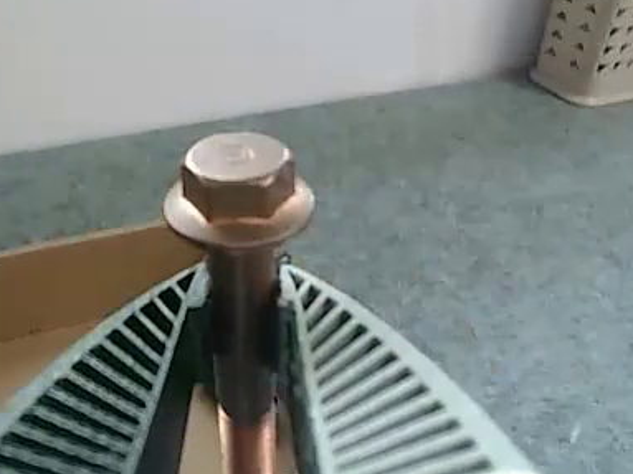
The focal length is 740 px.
**Where along the depth axis is the spot at pixel (10, 441), counting from the camera? Roughly is fine.**
~89 millimetres

**Say the depth of the spot at pixel (182, 149). Roughly is fine.**
~509 millimetres

**between the spot at pixel (223, 352) and the spot at pixel (154, 418) which is further from camera**
the spot at pixel (223, 352)

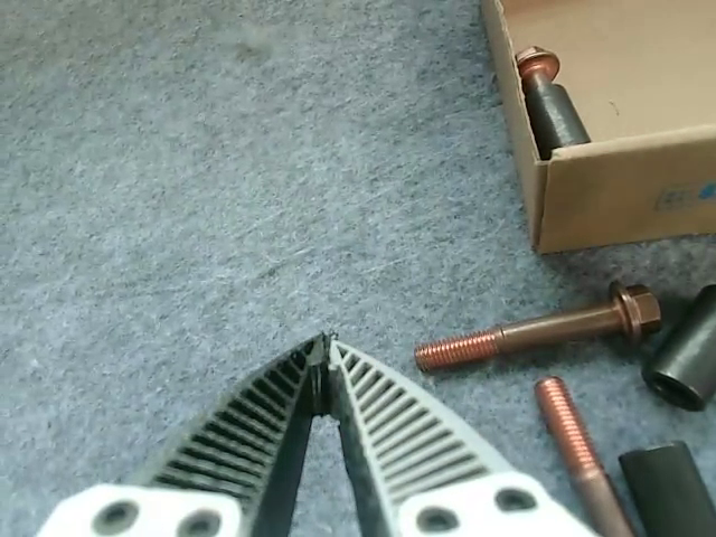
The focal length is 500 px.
**Where along the depth axis is the spot at pixel (656, 97), counting from the camera? Roughly is fine.**
~195 millimetres

**Say the depth of the bolt at (536, 330). Roughly is fine.**
~161 millimetres

**between the spot at pixel (173, 189) and the spot at pixel (182, 62) which is further from camera**
the spot at pixel (182, 62)

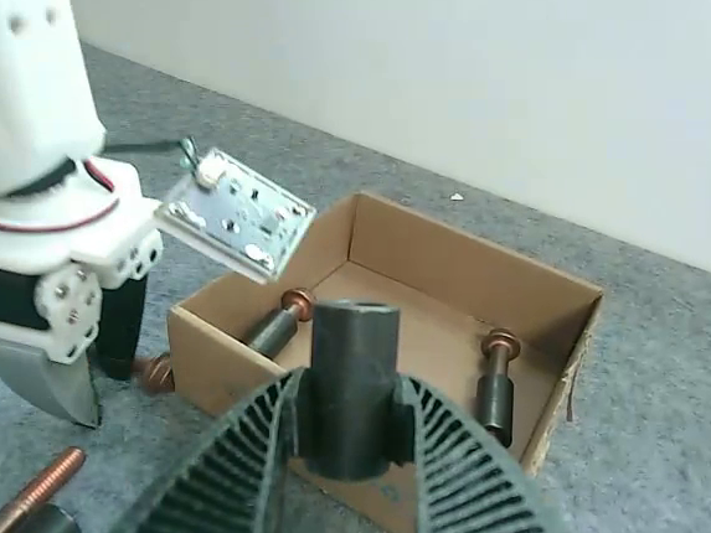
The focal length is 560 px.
**Where along the depth axis is the white wall at (530, 92), counting from the camera? Roughly is fine.**
~430 millimetres

**Say the depth of the circuit board at (235, 211). Roughly is fine.**
~173 millimetres

**between the spot at pixel (210, 439) and the spot at pixel (694, 449) which is further from camera**
the spot at pixel (694, 449)

